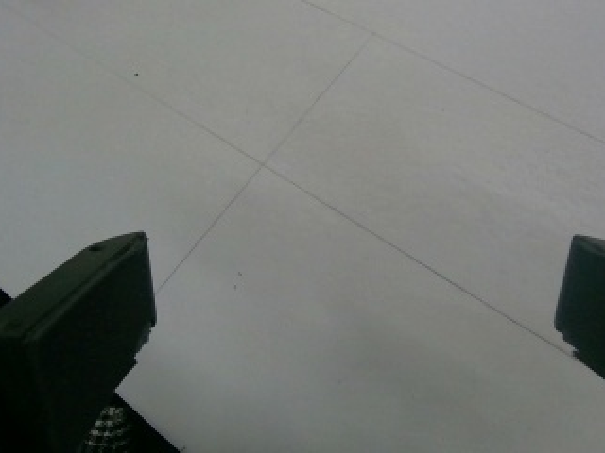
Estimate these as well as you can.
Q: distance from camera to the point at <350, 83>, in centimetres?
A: The depth is 20.2 centimetres.
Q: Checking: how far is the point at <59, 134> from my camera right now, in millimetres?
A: The depth is 206 millimetres.
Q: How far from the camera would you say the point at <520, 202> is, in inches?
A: 6.8 inches.
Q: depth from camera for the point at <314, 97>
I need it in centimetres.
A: It's roughly 20.1 centimetres from the lens.
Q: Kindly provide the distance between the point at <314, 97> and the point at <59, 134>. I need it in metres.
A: Roughly 0.128 metres.
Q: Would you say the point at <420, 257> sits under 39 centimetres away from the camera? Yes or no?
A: Yes.
